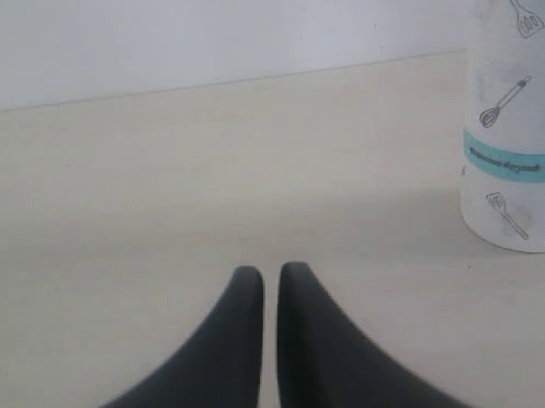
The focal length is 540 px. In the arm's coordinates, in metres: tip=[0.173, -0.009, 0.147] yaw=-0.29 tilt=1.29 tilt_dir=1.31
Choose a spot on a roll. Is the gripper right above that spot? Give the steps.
Roll: at (535, 99)
Going straight down, the gripper lands: below the image
Gap right in the image ≈ 0.145 m
Gap up in the image ≈ 0.202 m
Image right, in the arm's axes = (cos(yaw), sin(yaw)) = (cos(-0.29), sin(-0.29)) = (0.958, -0.286)
Image up, in the arm's axes = (-sin(yaw), cos(yaw)) = (0.286, 0.958)
Move = gap right × image right + gap up × image up = 0.145 × (0.958, -0.286) + 0.202 × (0.286, 0.958) = (0.197, 0.152) m
Target = tip + move = (0.173, -0.009) + (0.197, 0.152) = (0.370, 0.143) m
Distance to move = √(0.197² + 0.152²) = 0.249 m
Lined up (within 0.02 m)? 0.249 ≥ 0.02, so no
